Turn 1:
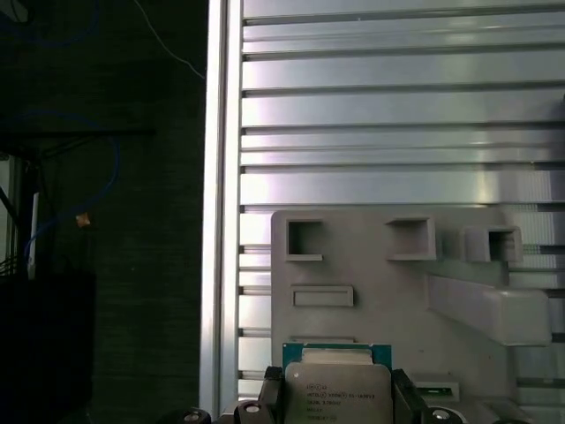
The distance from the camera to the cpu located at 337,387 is 0.124 metres.
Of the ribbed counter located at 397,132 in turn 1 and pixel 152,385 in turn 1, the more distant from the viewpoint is pixel 152,385 in turn 1.
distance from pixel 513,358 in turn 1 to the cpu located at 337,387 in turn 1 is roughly 0.273 metres
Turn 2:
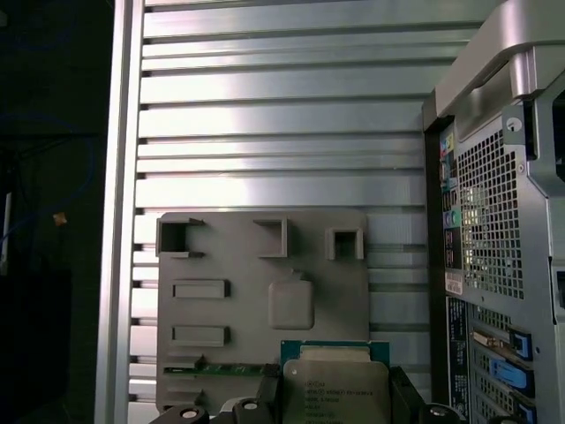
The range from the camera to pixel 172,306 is 0.364 metres.
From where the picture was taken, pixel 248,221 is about 0.366 metres away.
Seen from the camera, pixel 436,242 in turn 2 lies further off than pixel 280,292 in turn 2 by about 0.117 metres.
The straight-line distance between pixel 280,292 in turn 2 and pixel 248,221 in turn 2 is 0.157 metres.
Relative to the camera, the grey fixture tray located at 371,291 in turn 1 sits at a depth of 0.323 metres.
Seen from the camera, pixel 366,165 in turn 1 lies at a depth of 0.342 metres.
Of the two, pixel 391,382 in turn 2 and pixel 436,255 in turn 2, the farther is pixel 436,255 in turn 2.
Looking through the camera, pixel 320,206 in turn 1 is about 0.342 metres away.
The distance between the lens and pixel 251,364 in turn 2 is 0.350 metres.
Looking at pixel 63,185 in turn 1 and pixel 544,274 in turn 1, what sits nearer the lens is pixel 544,274 in turn 1.
